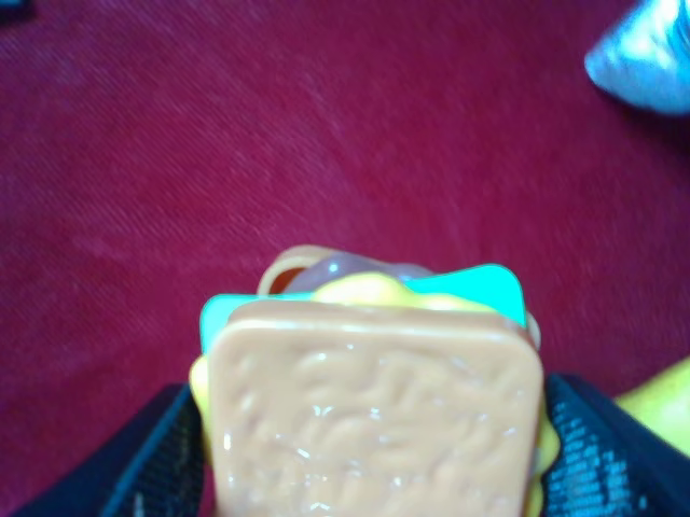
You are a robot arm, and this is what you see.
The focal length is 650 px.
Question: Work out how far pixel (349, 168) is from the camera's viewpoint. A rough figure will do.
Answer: about 274mm

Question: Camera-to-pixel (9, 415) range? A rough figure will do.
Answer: about 305mm

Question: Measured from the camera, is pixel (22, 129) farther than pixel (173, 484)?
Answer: yes

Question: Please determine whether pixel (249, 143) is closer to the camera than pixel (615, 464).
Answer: no

